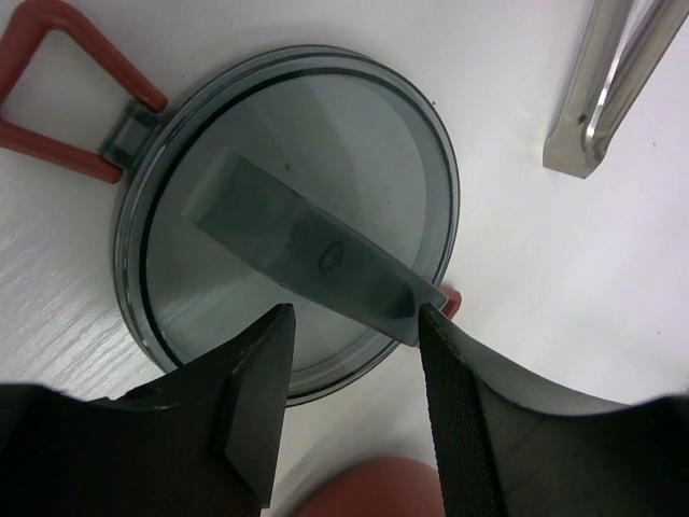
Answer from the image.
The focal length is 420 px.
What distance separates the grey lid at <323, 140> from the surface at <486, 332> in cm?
18.3

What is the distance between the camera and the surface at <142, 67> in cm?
11.8

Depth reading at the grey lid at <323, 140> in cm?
15.7

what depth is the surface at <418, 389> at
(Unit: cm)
26.0

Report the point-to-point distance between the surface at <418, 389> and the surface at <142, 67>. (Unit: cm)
22.1

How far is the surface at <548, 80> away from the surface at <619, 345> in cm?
34.6

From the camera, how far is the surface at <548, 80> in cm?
21.8

